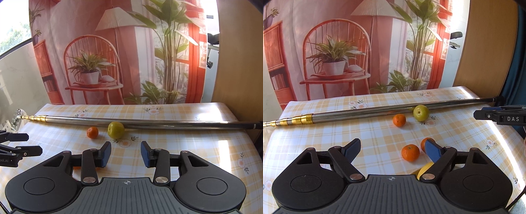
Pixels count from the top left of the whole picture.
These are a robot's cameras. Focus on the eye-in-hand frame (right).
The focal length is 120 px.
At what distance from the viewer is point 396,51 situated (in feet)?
2.154

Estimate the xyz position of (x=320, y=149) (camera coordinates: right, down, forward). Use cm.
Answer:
(-17.6, 9.1, 25.3)

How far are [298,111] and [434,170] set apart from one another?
1.519 ft

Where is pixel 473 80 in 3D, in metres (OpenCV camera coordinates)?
(0.486, -0.186, 0.602)

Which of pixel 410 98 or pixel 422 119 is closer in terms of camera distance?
pixel 422 119

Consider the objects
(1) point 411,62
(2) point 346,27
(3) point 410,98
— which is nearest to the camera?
(3) point 410,98

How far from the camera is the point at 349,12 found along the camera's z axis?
450 millimetres

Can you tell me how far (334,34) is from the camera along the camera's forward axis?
50.9 centimetres

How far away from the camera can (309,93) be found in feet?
2.214

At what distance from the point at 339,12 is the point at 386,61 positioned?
1.330 feet

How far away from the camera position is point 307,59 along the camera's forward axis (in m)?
0.541

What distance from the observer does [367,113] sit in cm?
34.7

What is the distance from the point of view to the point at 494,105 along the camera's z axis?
1.917 ft

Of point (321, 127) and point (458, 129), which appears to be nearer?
point (321, 127)

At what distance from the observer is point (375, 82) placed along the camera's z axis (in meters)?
0.759

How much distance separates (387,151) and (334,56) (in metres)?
0.596

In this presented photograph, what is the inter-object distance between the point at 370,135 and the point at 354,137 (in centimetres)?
4.1
